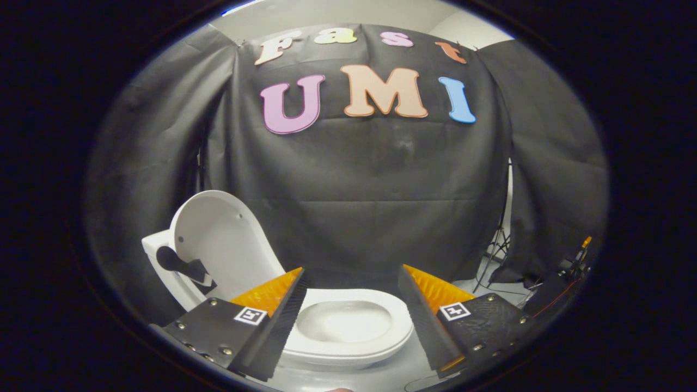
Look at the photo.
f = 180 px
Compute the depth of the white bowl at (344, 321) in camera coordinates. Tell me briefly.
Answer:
44.8 cm or so.
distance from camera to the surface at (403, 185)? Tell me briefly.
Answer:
The surface at (403, 185) sits about 69.2 cm away.
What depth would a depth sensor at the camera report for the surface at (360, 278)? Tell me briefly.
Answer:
Estimated at 78.1 cm.
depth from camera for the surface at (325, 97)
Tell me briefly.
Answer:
Around 61.1 cm.
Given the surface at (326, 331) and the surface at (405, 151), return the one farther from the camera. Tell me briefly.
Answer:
I think the surface at (405, 151).
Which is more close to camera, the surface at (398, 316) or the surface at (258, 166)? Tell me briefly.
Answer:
The surface at (398, 316) sits closer.
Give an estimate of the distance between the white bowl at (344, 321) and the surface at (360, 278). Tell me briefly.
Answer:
Straight line: 34.0 cm.
